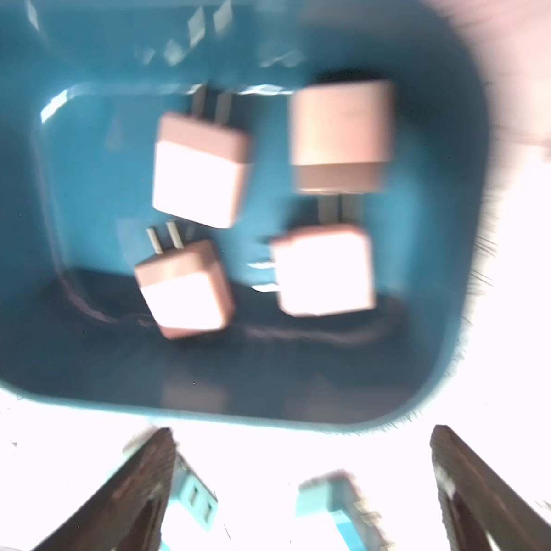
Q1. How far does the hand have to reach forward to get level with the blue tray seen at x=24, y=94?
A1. 122 millimetres

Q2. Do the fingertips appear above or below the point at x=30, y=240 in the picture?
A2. Below

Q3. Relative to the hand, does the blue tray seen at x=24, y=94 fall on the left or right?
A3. Left

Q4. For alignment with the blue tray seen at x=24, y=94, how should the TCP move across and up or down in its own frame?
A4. 151 millimetres to the left, then 93 millimetres up

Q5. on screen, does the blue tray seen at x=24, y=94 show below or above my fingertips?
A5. Above

